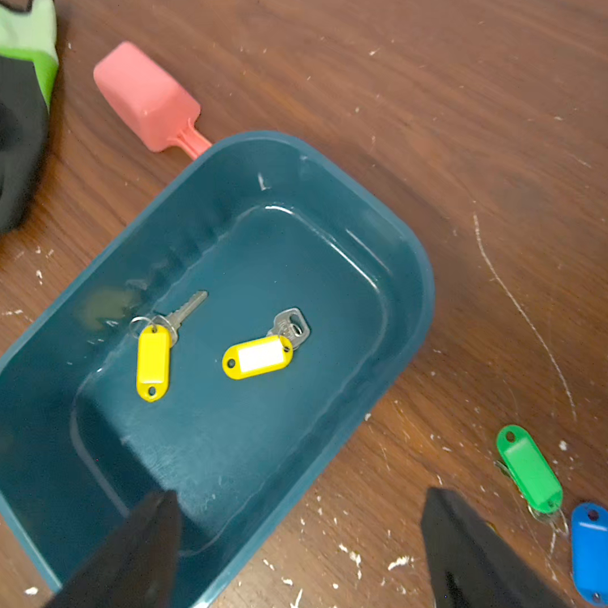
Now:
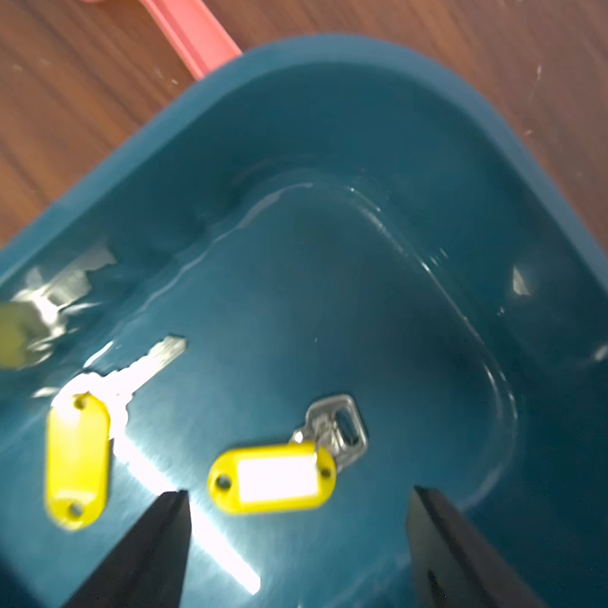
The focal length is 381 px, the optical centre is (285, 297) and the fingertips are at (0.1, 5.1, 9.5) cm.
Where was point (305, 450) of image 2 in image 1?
[274, 338]
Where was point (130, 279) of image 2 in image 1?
[177, 257]
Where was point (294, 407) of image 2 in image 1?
[267, 319]
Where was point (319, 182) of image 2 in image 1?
[266, 203]
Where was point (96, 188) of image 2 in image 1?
[146, 214]
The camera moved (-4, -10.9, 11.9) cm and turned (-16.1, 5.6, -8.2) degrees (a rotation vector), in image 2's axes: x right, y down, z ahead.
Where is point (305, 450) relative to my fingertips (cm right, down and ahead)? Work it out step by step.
In image 1: (274, 338)
Lens distortion: small
Without the rotation = (274, 338) rotated by (16.1, -5.6, 8.2) degrees = (238, 226)
Disparity in y = 226 - 450 = -224 px
Pixels from centre = 226 - 297 = -71 px
Depth = (focal length * move down - pixels from centre * move ahead) / disparity = (381 * (-10.9) - (-71) * 11.9) / (-224) = (-4152.9 - (-844.9)) / (-224) = -3308 / (-224) = 14.8 cm
Right of the camera ~ 0.7 cm
Down from the camera ~ 5.5 cm
From the fingertips = (right, down, depth) - fingertips = (0.7, 5.5, 14.8) - (0.1, 5.1, 9.5) = (0.6, 0.4, 5.3) cm
Between the fingers? no
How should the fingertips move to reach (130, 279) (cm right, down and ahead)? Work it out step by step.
In image 1: (177, 257)
Lens distortion: small
Without the rotation = (177, 257) rotated by (16.1, -5.6, 8.2) degrees = (141, 119)
Disparity in y = 119 - 279 = -160 px
Pixels from centre = 119 - 297 = -178 px
Depth = (focal length * move down - pixels from centre * move ahead) / disparity = (381 * (-10.9) - (-178) * 11.9) / (-160) = (-4152.9 - (-2118.2)) / (-160) = -2034.7 / (-160) = 12.7 cm
Right of the camera = (x - centre x) * depth / focal length = (130 - 285) * 12.7 / 381 = -5.2 cm
Down from the camera = (y - centre y) * depth / focal length = (279 - 297) * 12.7 / 381 = -0.6 cm
From the fingertips = (right, down, depth) - fingertips = (-5.2, -0.6, 12.7) - (0.1, 5.1, 9.5) = (-5.3, -5.7, 3.2) cm
Between the fingers? no
